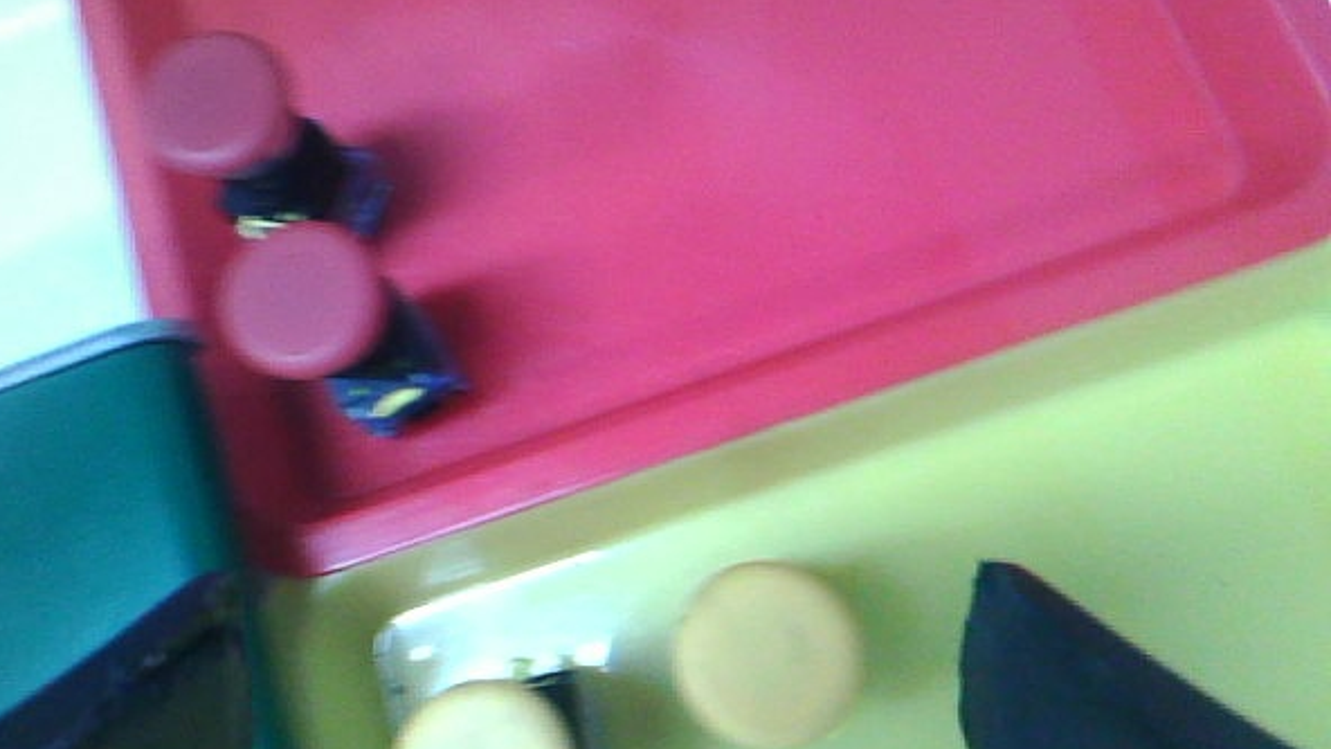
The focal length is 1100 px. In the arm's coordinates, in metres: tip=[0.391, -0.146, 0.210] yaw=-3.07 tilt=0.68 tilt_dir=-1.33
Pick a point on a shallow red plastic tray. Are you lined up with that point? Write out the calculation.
Shallow red plastic tray: pixel (763, 131)
Where the gripper would land if lowered vertically: (710, 679)
Gap right in the picture ≈ 0.019 m
Gap up in the picture ≈ 0.160 m
Picture right, in the arm's axes = (cos(yaw), sin(yaw)) = (cos(-3.07), sin(-3.07)) = (-0.997, -0.072)
Picture up, in the arm's axes = (-sin(yaw), cos(yaw)) = (0.072, -0.997)
Move = gap right · picture right + gap up · picture up = 0.019 · (-0.997, -0.072) + 0.160 · (0.072, -0.997) = (-0.007, -0.161) m
Target = tip + move = (0.391, -0.146) + (-0.007, -0.161) = (0.384, -0.307) m
Distance to move = √((-0.007)² + (-0.161)²) = 0.161 m
Lined up (within 0.02 m)? 0.161 ≥ 0.02, so no
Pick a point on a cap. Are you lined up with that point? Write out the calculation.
Cap: pixel (304, 300)
Where the gripper would land if lowered vertically: (710, 679)
Gap right in the picture ≈ -0.088 m
Gap up in the picture ≈ 0.086 m
Picture right, in the arm's axes = (cos(yaw), sin(yaw)) = (cos(-3.07), sin(-3.07)) = (-0.997, -0.072)
Picture up, in the arm's axes = (-sin(yaw), cos(yaw)) = (0.072, -0.997)
Move = gap right · picture right + gap up · picture up = -0.088 · (-0.997, -0.072) + 0.086 · (0.072, -0.997) = (0.094, -0.079) m
Target = tip + move = (0.391, -0.146) + (0.094, -0.079) = (0.485, -0.225) m
Distance to move = √(0.094² + (-0.079)²) = 0.123 m
Lined up (within 0.02 m)? 0.123 ≥ 0.02, so no
